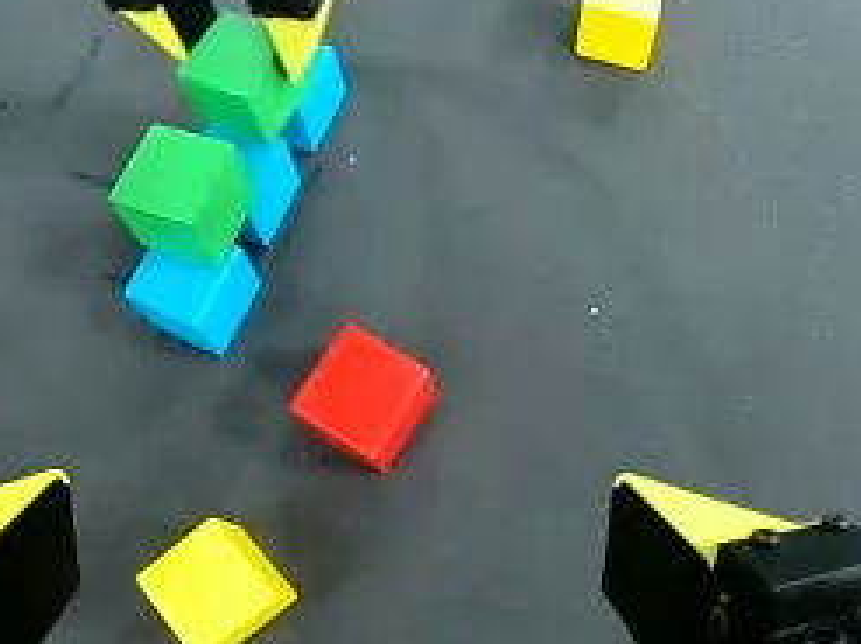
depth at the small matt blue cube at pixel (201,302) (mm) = 226
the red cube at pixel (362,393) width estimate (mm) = 33
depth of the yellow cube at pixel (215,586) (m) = 0.183
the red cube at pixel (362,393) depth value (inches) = 8.1
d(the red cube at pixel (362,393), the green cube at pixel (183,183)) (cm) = 8.0
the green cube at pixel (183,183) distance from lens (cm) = 21.5
